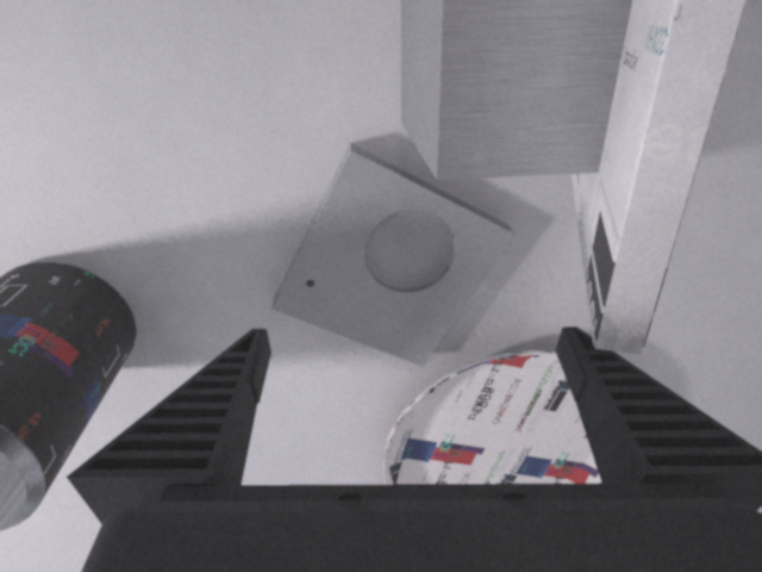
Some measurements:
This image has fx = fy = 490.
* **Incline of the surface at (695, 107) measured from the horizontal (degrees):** 22
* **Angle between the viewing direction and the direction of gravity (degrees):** 29
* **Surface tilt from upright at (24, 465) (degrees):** 46
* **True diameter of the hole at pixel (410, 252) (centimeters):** 4.8
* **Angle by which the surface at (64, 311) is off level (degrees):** 90
